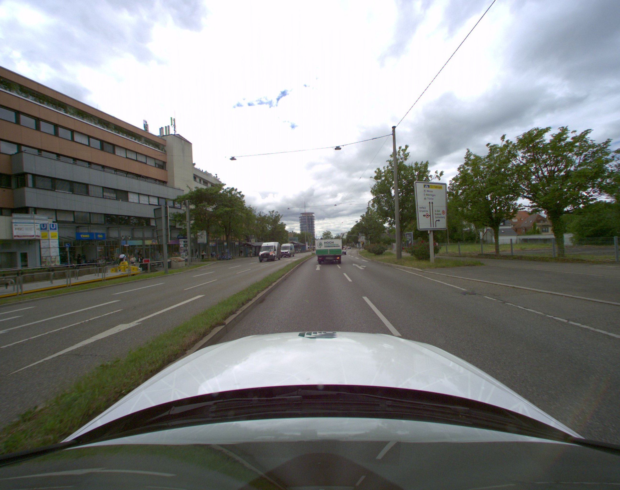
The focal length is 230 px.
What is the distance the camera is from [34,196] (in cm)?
2647

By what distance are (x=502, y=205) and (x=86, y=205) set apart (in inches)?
1829

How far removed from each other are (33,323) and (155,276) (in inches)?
474

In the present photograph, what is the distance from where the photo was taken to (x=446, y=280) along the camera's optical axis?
9.51 metres

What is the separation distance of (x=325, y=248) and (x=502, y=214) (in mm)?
12130

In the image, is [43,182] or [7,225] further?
[43,182]

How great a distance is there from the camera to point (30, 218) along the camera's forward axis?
22.5m

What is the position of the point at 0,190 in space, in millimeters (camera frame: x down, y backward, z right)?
(-5837, -25706, -34789)

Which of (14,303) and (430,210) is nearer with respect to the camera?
(14,303)

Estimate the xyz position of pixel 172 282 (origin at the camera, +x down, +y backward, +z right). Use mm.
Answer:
(2153, -13109, -7996)

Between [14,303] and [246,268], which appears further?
[246,268]

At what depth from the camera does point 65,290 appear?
443 inches

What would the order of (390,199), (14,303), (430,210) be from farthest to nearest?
(390,199) > (430,210) > (14,303)

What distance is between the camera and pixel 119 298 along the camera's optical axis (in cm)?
862

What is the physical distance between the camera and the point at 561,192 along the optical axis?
38.5 feet

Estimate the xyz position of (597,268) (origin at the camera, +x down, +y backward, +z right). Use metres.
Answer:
(0.98, -9.24, 11.28)

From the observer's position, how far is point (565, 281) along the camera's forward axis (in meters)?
7.36

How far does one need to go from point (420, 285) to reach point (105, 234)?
41.7 m

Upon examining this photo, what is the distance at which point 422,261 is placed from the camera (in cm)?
1625

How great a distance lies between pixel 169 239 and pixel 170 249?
2802cm

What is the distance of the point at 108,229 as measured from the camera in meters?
33.2

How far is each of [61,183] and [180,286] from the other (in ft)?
107

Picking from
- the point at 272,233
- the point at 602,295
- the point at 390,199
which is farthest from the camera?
the point at 272,233
